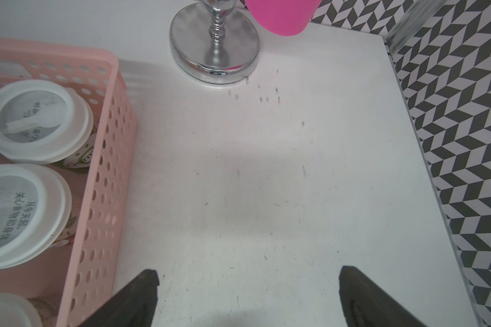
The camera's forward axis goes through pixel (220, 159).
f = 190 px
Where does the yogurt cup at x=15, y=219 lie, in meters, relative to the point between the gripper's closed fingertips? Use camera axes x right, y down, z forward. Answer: (-0.172, -0.014, 0.047)
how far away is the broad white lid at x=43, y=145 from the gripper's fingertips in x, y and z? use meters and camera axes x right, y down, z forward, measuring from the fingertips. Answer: (-0.161, -0.068, 0.057)
